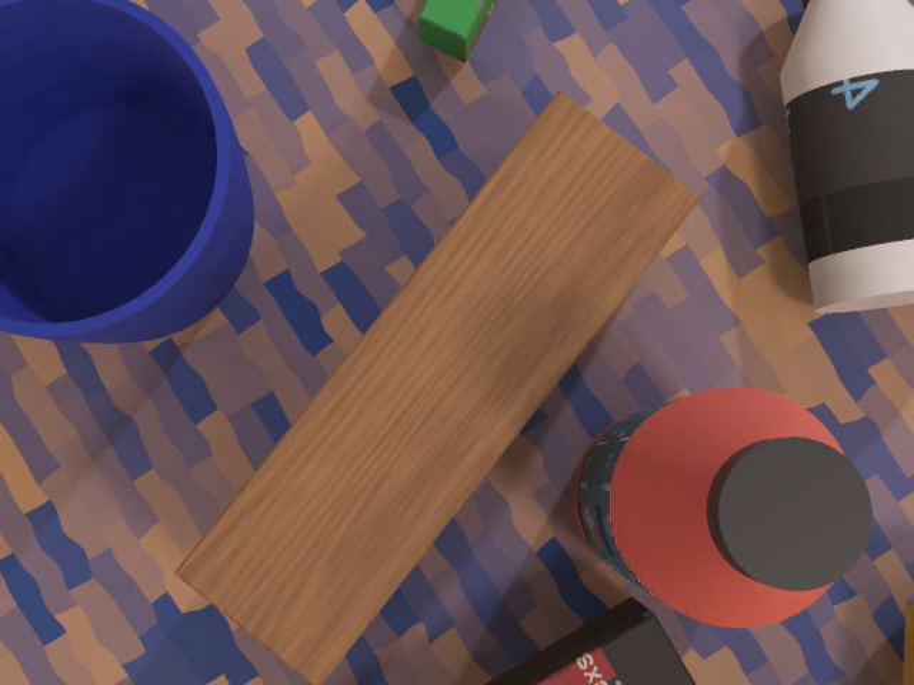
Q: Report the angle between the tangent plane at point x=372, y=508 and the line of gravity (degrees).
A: 90°
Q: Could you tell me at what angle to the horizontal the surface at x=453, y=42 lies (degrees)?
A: 89°
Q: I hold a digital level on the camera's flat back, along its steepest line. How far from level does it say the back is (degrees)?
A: 6°
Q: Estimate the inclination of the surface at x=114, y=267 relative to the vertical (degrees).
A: 90°
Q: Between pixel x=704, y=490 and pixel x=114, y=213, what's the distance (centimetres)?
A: 24.3cm
